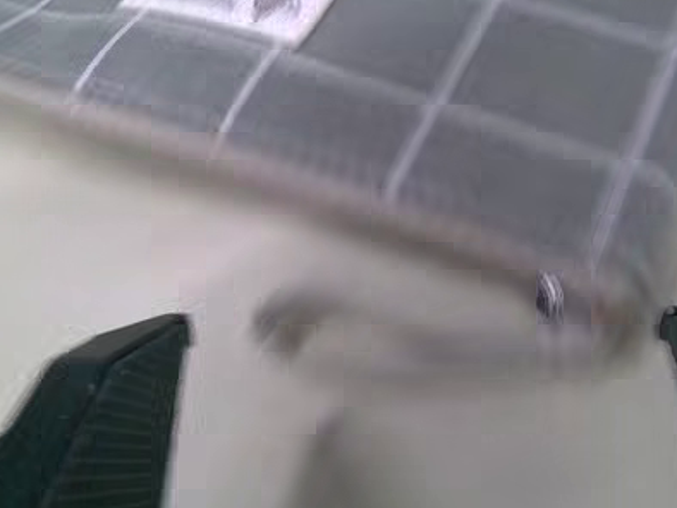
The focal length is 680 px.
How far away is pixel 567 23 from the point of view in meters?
0.15

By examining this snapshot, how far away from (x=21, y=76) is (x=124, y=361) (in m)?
0.12

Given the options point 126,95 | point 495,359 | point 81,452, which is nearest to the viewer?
point 81,452

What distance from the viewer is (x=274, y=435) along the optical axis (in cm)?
12.2

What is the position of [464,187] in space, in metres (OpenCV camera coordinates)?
(0.023, -0.012, 0.125)

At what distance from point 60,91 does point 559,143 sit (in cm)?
11.3

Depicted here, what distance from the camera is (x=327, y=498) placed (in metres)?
0.11

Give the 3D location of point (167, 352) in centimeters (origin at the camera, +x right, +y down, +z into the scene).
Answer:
(-2.2, 1.3, 9.0)

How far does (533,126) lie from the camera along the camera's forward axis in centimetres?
13.2

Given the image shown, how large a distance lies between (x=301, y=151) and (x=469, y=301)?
0.04m

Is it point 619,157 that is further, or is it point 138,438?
point 619,157

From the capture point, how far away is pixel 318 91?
14.3 centimetres

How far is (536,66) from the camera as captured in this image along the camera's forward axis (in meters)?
0.14

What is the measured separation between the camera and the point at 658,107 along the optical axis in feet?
0.44

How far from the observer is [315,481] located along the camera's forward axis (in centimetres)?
11.6

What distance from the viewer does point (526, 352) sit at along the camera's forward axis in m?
0.12

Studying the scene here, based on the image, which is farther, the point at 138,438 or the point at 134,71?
the point at 134,71

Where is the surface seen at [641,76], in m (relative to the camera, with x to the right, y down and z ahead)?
(0.063, -0.037, 0.141)

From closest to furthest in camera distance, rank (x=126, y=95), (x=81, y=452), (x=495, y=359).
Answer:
(x=81, y=452)
(x=495, y=359)
(x=126, y=95)

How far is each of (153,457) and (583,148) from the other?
9.5cm

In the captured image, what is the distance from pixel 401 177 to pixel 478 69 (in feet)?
0.11

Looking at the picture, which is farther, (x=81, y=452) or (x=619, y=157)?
(x=619, y=157)
